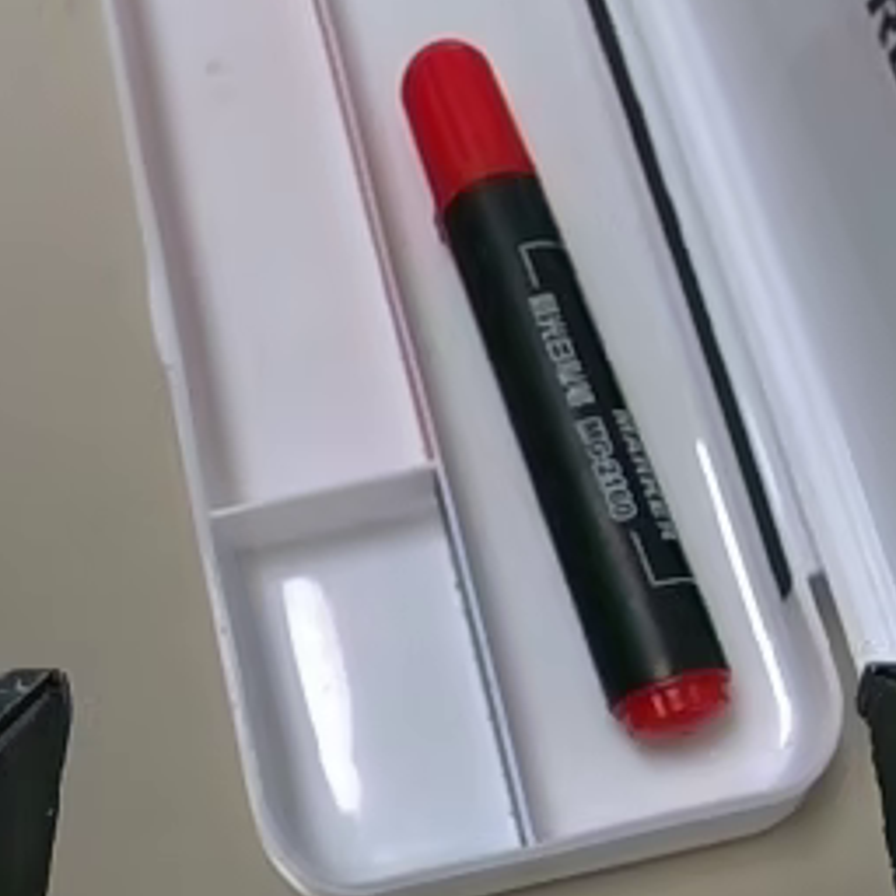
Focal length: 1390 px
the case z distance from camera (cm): 24.7
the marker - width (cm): 1.7
